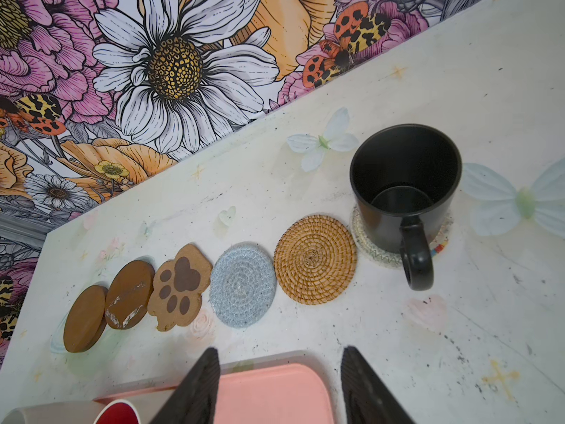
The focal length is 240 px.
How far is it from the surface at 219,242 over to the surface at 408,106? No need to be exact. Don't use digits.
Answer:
Three hundred thirty-one millimetres.
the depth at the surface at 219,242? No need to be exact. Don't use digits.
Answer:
Three hundred seventy-six millimetres.
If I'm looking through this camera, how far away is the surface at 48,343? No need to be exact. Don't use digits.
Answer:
Four hundred fifty-four millimetres.
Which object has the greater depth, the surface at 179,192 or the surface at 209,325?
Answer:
The surface at 179,192.
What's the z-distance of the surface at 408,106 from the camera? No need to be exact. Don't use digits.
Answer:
Three hundred thirty-eight millimetres.
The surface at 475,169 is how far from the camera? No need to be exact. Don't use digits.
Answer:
Two hundred sixty-nine millimetres.
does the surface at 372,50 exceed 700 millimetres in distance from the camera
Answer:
No.
